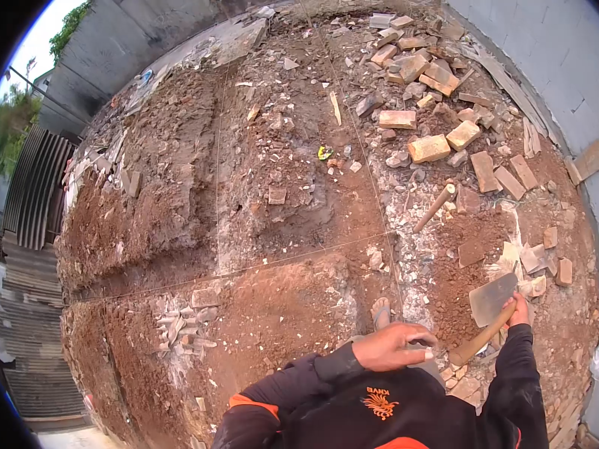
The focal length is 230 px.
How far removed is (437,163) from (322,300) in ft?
3.188

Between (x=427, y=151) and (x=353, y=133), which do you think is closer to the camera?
(x=427, y=151)

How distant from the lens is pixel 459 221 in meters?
0.937

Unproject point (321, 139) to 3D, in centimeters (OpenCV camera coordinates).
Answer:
(14.9, -60.9, 157.0)

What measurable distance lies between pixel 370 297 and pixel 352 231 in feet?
1.392

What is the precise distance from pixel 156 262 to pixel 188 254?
0.516 metres

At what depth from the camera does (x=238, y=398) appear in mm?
302

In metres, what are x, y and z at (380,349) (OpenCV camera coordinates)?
(0.114, 0.182, 0.284)

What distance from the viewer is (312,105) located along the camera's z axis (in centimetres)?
167.5

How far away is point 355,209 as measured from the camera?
142.7cm

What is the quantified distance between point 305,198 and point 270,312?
64.2 cm

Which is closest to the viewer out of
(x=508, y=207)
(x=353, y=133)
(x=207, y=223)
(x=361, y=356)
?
(x=361, y=356)

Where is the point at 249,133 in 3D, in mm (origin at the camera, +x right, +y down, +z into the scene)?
(-332, -581, 1379)

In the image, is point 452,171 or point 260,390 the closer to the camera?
point 260,390

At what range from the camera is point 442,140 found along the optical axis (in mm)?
993

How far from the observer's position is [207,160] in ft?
6.140

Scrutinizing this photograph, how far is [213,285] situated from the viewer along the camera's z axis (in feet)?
4.829

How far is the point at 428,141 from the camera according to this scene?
103.0cm

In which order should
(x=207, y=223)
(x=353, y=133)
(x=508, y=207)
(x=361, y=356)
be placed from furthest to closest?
(x=207, y=223) → (x=353, y=133) → (x=508, y=207) → (x=361, y=356)

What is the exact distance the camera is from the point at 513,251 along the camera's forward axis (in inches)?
30.15

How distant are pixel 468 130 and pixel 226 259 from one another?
1808 mm

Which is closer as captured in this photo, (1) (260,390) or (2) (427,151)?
(1) (260,390)

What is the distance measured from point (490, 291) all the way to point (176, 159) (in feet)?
7.179
